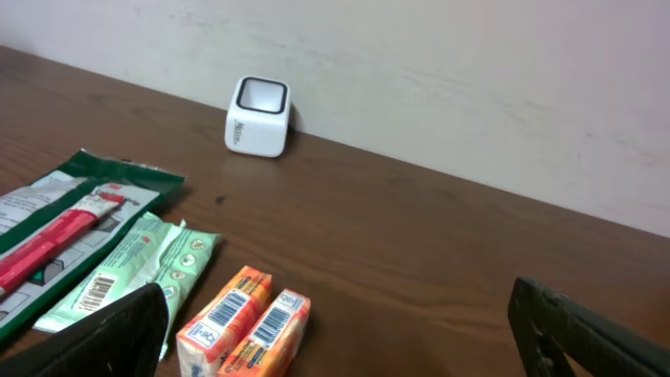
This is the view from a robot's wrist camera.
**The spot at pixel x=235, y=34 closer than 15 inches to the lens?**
no

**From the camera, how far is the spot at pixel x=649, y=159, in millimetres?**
roughly 527 millimetres

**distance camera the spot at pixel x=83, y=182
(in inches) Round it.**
roughly 14 inches

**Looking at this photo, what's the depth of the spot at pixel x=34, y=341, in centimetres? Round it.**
roughly 23 centimetres

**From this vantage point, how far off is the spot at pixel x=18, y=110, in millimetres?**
roughly 484 millimetres

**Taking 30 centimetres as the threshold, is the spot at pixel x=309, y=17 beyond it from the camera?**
yes

